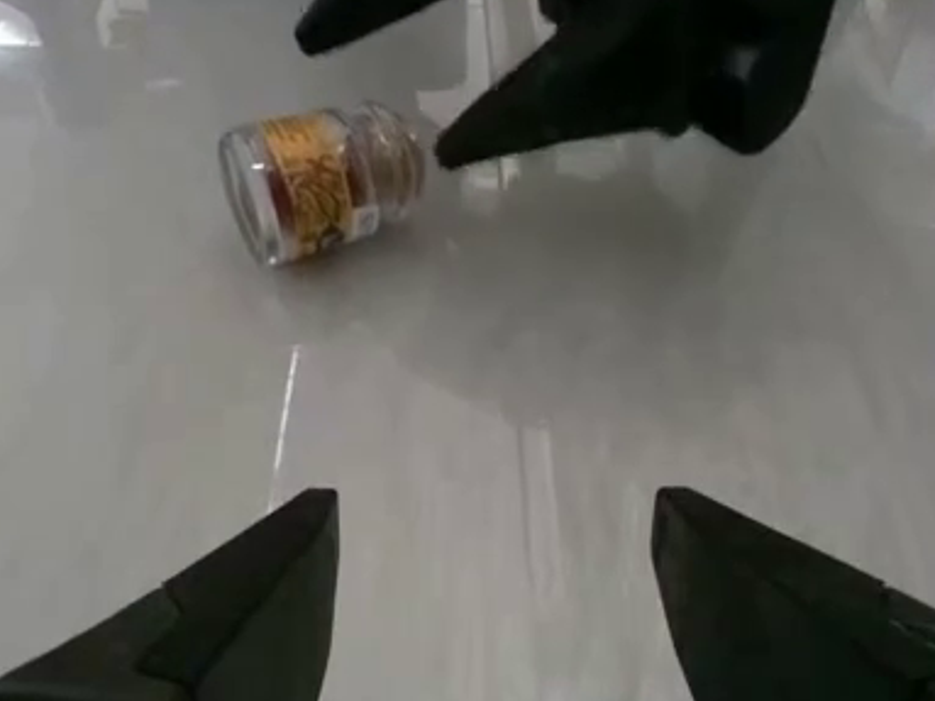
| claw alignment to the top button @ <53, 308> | top button not found |
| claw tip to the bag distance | not visible |
